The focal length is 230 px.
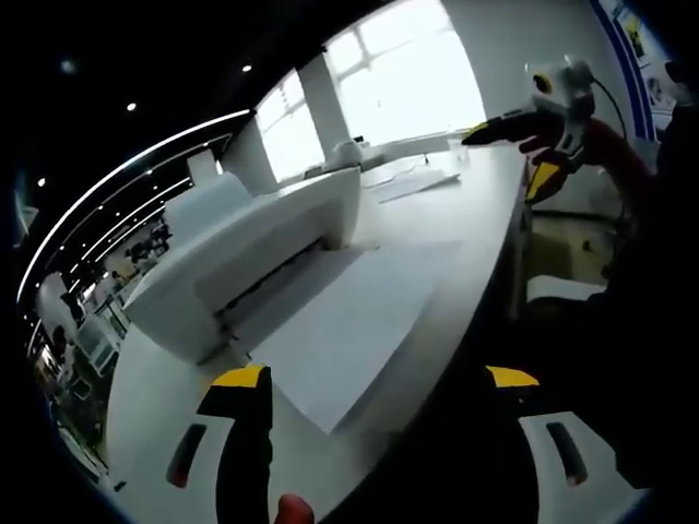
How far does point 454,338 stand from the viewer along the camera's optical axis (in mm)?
197

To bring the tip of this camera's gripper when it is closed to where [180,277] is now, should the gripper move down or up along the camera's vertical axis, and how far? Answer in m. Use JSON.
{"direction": "up", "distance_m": 0.034}

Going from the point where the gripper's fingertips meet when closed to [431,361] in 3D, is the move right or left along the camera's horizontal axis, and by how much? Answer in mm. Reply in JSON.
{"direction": "right", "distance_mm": 57}

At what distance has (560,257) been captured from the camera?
4.106 feet

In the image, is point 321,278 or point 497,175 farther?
point 497,175

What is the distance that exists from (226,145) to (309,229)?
6614mm

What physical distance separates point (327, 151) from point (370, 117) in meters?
0.957

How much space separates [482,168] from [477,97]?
1.553m

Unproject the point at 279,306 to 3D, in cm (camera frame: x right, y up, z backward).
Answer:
(-12.7, -6.0, -30.0)

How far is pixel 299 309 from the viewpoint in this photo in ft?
0.910

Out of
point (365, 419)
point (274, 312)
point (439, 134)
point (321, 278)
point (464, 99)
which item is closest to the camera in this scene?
point (365, 419)

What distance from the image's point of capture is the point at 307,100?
8.931ft

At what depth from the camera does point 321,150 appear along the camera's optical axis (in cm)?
317.4

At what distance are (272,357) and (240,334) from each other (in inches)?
4.43

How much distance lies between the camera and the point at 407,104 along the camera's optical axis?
2053 mm

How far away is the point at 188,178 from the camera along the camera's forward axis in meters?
4.114

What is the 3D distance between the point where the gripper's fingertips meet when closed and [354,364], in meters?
0.039

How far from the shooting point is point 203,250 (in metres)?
0.207

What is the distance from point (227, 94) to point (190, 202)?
4094 millimetres

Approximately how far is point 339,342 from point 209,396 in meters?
0.127

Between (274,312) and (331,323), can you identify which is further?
(274,312)

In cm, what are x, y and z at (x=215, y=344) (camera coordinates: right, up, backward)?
(-22.8, -12.0, -26.8)

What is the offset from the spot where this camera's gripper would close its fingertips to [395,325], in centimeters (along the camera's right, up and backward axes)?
(2.3, 0.1, -5.2)

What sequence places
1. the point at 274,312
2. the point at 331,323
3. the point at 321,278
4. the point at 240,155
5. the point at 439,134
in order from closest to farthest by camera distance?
the point at 331,323 < the point at 274,312 < the point at 321,278 < the point at 439,134 < the point at 240,155

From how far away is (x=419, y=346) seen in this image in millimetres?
204

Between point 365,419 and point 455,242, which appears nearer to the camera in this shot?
point 365,419

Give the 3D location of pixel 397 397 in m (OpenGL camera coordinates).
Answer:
(0.022, -0.109, -0.163)
